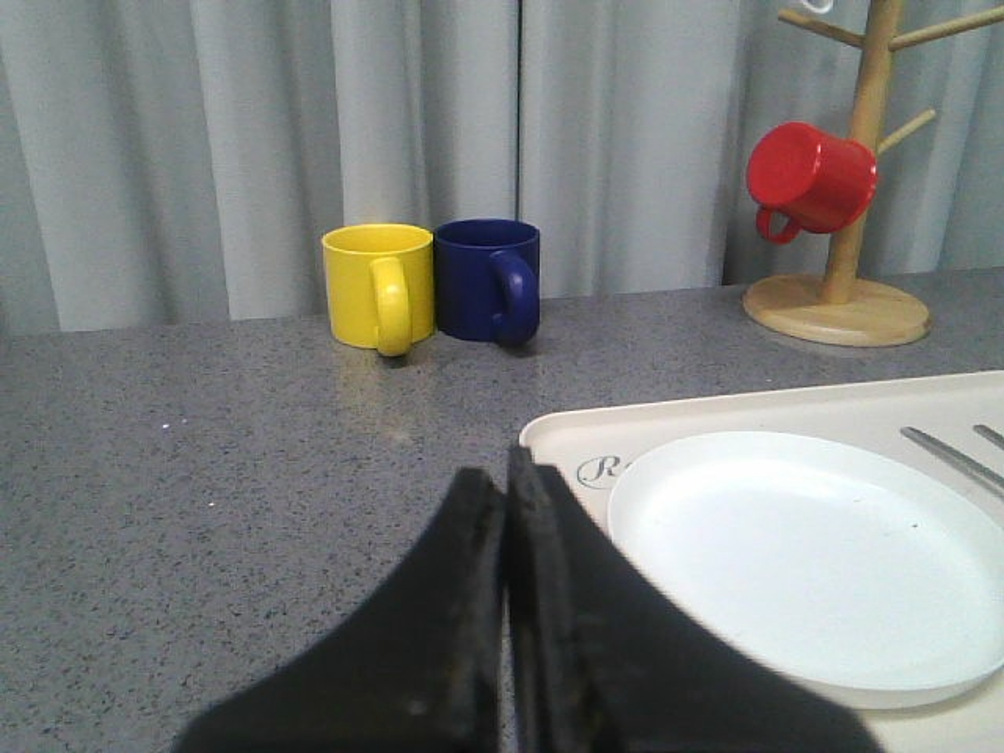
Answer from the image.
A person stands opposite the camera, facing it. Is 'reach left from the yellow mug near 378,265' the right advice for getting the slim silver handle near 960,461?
yes
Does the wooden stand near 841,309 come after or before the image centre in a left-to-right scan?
after
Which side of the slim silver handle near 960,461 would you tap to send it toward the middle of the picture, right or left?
right
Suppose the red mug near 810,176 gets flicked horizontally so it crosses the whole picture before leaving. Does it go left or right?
left
